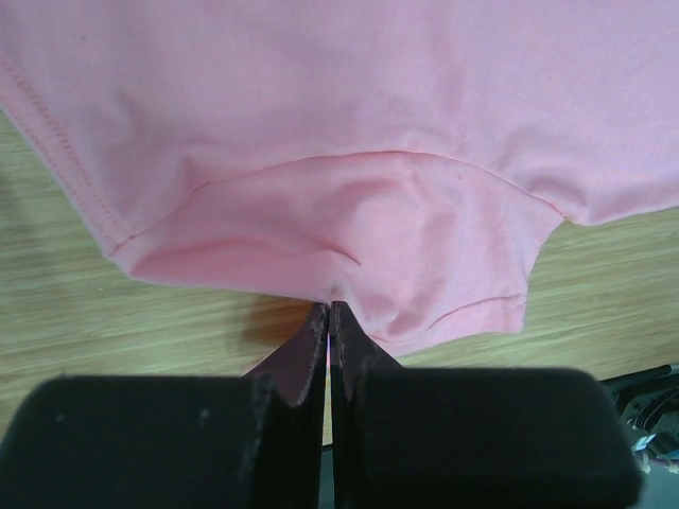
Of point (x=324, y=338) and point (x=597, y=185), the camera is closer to point (x=324, y=338).
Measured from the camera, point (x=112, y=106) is 142 mm away.
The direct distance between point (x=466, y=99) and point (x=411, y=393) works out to 165 mm.
